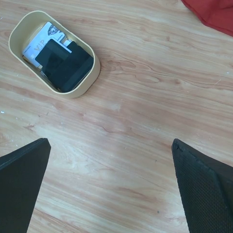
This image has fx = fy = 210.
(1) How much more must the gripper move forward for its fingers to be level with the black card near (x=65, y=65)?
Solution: 24.6 centimetres
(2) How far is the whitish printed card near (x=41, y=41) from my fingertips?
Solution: 35.1 centimetres
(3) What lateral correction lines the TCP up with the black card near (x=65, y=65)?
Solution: 9.2 centimetres left
